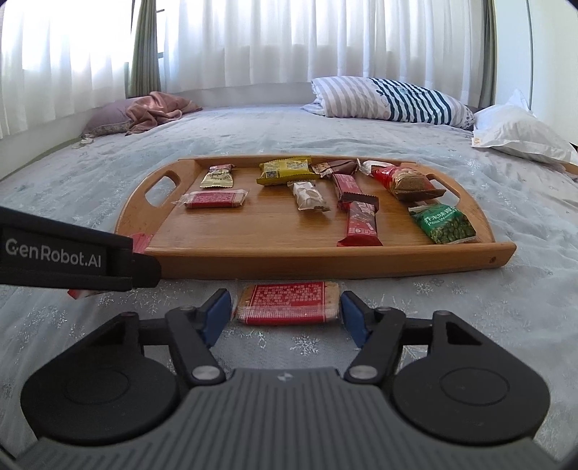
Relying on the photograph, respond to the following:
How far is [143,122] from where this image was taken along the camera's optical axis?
36.61 inches

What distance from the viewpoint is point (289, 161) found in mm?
367

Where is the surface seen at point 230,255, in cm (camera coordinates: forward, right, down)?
(17.7, -3.7, 1.7)

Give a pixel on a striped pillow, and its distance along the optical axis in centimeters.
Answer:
[389,97], 112.0 centimeters

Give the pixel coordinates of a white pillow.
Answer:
[520, 133]

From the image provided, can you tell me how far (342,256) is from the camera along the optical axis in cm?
17.9

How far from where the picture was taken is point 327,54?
138.3 cm

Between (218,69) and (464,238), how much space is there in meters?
1.720

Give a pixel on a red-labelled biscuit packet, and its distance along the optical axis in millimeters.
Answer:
[287,301], 149 millimeters

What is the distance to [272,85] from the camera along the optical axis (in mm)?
1511

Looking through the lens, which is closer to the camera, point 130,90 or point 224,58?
point 130,90

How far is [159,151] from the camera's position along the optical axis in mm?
460

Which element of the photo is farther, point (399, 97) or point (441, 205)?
point (399, 97)

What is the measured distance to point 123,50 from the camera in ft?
3.607

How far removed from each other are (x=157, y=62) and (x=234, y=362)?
183.8cm

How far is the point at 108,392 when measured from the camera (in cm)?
4.2

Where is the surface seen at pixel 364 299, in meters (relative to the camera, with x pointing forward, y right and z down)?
(0.170, 0.052, 0.046)

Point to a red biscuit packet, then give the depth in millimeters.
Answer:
[215, 200], 280 millimeters

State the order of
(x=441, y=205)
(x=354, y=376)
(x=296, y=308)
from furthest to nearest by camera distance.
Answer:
(x=441, y=205) → (x=296, y=308) → (x=354, y=376)

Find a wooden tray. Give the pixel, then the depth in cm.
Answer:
(324, 259), 18.0 cm

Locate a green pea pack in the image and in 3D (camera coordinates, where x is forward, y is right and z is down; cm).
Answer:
(444, 223), at (20.9, 14.0, -0.6)

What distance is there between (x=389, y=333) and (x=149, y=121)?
1.158 m

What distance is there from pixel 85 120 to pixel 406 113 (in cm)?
161.3
